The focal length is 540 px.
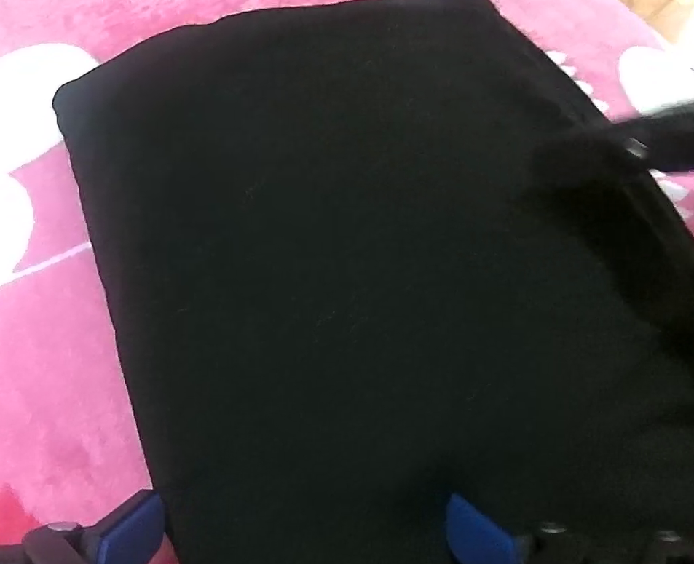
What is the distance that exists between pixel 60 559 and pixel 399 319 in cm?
12.4

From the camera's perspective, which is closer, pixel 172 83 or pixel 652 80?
pixel 172 83

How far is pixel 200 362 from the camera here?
0.164m

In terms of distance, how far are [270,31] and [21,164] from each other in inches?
4.99

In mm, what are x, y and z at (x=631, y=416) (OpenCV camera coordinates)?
(98, 42, 164)

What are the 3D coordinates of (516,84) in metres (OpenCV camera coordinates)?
(0.077, -0.091, 0.227)

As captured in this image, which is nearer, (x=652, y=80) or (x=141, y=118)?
(x=141, y=118)

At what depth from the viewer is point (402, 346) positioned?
0.170 metres

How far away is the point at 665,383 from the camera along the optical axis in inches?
6.72

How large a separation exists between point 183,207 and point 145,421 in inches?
3.05

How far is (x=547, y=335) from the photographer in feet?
0.573

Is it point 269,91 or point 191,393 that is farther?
point 269,91

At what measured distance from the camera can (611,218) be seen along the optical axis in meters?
0.199

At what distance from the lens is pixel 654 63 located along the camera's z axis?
0.281 metres

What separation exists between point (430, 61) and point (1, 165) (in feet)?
0.651

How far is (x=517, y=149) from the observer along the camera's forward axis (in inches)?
8.28

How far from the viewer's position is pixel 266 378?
0.163 meters
